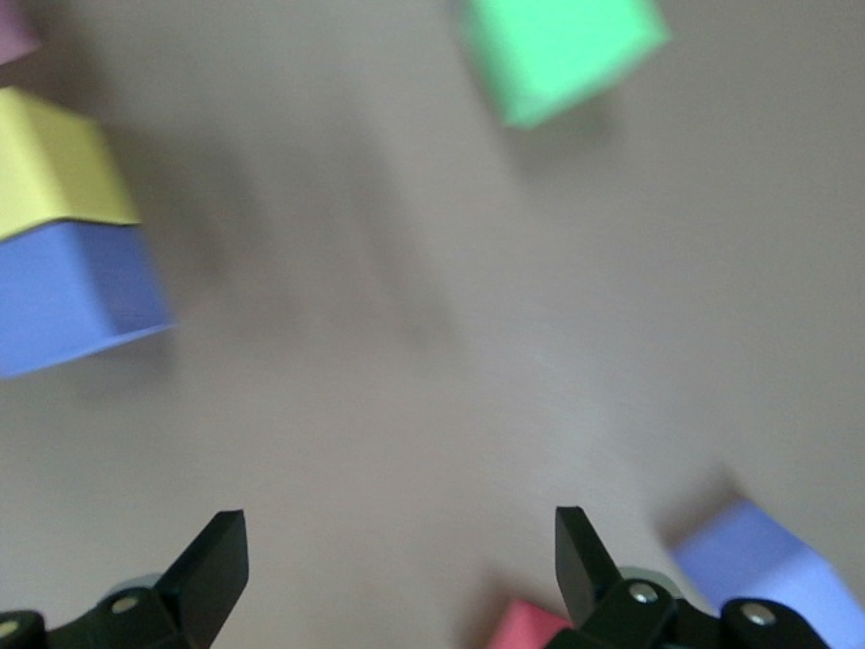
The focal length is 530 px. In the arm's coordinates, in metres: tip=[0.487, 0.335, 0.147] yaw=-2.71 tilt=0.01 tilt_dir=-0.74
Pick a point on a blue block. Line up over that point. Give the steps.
Blue block: pixel (79, 287)
Spot straight below the gripper: (416, 401)
Error right in the image ≈ -0.150 m
Error up in the image ≈ 0.073 m
Image right, in the arm's axes = (cos(yaw), sin(yaw)) = (cos(-2.71), sin(-2.71)) = (-0.908, -0.418)
Image up, in the arm's axes = (-sin(yaw), cos(yaw)) = (0.418, -0.908)
Move = error right × image right + error up × image up = -0.150 × (-0.908, -0.418) + 0.073 × (0.418, -0.908) = (0.167, -0.004) m
Goal = tip + move = (0.487, 0.335) + (0.167, -0.004) = (0.654, 0.331) m
Distance to move = √(0.167² + (-0.004)²) = 0.167 m
Lined up before the move (within 0.02 m)? 0.167 ≥ 0.02, so no
